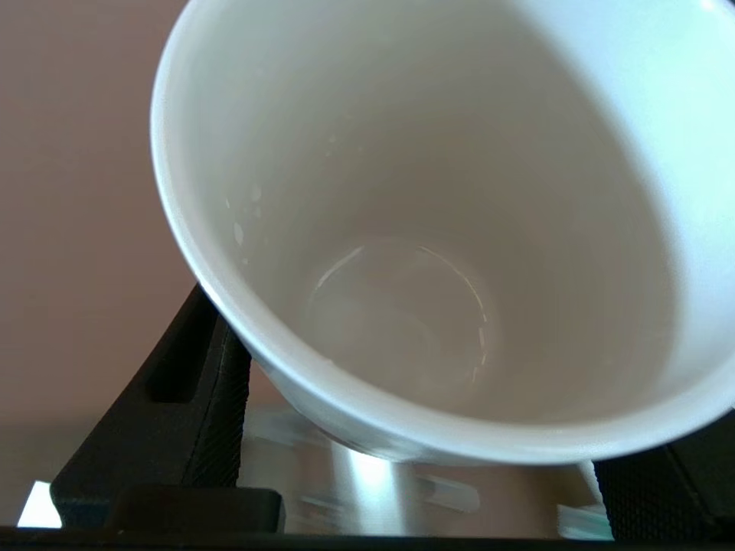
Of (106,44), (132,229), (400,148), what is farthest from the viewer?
(132,229)

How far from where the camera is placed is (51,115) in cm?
28.2

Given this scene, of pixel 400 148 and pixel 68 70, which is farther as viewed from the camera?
pixel 68 70

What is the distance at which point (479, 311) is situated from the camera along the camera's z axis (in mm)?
148

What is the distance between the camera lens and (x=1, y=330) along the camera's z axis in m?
0.365

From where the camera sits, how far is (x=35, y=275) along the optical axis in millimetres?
343

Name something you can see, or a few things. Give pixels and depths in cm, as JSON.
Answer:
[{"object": "cup", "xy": [490, 229], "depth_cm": 13.3}]

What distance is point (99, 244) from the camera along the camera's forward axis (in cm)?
33.7

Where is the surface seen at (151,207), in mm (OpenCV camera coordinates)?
(-141, -45, 326)

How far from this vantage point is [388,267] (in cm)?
15.3

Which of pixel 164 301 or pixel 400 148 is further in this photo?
pixel 164 301

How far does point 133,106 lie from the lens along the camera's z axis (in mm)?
286

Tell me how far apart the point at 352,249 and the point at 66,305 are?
0.992ft

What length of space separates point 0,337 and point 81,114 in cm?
19.7

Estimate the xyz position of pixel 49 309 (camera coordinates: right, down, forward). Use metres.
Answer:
(-0.233, 0.025, 0.362)

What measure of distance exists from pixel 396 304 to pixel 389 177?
0.129 feet

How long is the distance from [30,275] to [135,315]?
0.073 m

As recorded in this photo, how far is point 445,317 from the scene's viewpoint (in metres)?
0.149
